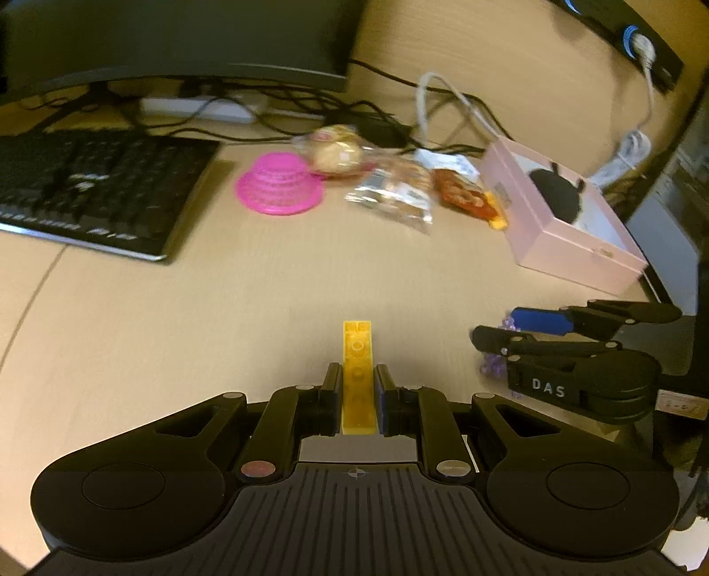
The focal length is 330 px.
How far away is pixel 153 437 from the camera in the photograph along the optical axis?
6.3 cm

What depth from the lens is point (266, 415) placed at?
8.1 centimetres

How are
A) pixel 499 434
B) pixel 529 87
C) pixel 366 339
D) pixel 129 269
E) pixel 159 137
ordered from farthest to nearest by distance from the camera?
pixel 529 87
pixel 159 137
pixel 129 269
pixel 366 339
pixel 499 434

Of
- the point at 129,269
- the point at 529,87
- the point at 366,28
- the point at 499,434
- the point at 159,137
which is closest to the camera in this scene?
the point at 499,434

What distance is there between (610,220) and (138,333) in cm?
55.6

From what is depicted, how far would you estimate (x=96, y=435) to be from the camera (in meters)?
0.130

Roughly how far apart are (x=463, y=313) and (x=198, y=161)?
25.5 cm

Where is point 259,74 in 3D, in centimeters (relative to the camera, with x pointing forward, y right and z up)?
(26.0, -9.5, 21.1)

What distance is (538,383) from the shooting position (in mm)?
147

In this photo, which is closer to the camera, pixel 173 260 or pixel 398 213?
pixel 173 260

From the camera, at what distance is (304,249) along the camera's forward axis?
26.1cm

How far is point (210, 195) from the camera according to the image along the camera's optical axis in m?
0.270

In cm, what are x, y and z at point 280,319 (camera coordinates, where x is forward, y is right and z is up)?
(21.5, -5.1, -1.7)

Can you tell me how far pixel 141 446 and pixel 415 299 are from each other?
225 millimetres

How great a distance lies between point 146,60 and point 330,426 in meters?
0.371

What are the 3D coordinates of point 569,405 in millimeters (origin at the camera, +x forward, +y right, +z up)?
(132, 103, -55)

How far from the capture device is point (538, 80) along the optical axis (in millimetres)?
361

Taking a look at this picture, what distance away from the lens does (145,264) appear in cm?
20.6

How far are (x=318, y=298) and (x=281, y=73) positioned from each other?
21.9 cm

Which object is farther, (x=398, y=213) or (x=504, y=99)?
(x=504, y=99)

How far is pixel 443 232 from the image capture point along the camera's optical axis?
324 millimetres

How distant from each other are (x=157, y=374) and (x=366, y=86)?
0.426 meters
